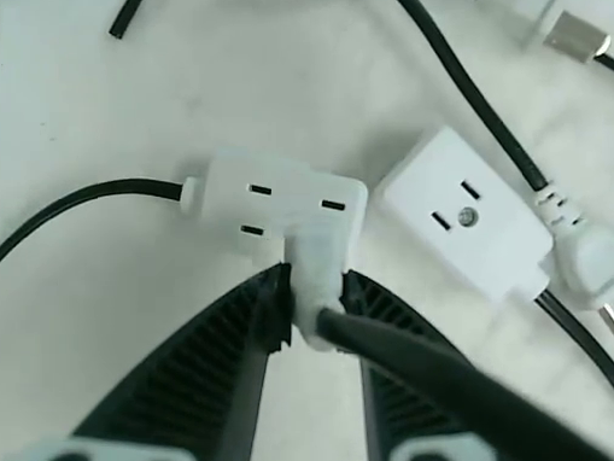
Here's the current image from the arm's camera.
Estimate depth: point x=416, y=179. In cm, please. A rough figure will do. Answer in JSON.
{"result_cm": 15}

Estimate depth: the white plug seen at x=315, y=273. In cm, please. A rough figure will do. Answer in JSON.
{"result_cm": 13}

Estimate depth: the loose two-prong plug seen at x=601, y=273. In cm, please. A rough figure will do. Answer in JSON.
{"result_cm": 16}

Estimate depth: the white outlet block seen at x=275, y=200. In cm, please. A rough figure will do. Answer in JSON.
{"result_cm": 16}

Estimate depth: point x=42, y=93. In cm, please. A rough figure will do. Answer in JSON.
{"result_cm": 18}

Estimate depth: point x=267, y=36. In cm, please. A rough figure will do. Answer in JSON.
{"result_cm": 17}

